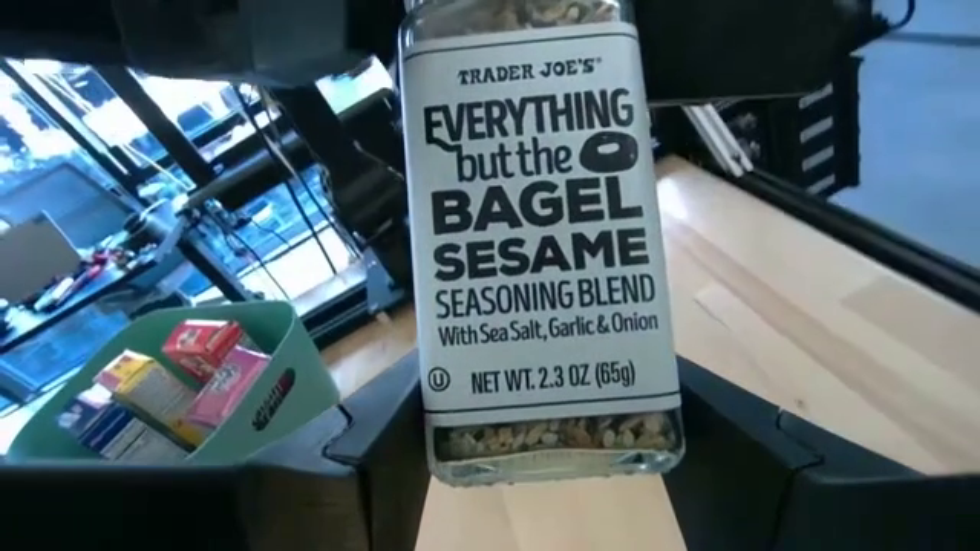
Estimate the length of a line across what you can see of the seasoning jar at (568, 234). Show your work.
Physical size: about 4.2 cm
Opposite edges: (413, 246), (660, 228)
Apparent size = sqrt((660 - 413)^2 + (246 - 228)^2) = 248 px
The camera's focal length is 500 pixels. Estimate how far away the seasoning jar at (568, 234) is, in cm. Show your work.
Depth = focal length * physical size / apparent size = 500 * 4.2 / 248 = 8.5 cm
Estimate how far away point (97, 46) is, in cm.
10.0
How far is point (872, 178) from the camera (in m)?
1.554
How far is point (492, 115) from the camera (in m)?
0.084
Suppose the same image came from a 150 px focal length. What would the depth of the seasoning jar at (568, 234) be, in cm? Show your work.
Depth = focal length * physical size / apparent size = 150 * 4.2 / 248 = 2.5 cm
